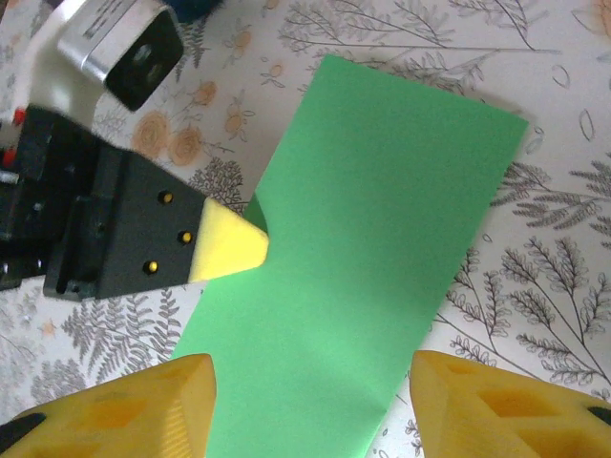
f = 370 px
[INFO] depth to the spot at pixel [540, 284] (mm): 147
[INFO] depth to the spot at pixel [137, 96] (mm): 176
[INFO] depth to the spot at pixel [114, 261] (mm): 142
[INFO] depth to the spot at pixel [325, 287] (mm): 179
[INFO] depth to the spot at pixel [404, 20] (mm): 196
[INFO] depth to the spot at pixel [122, 343] (mm): 252
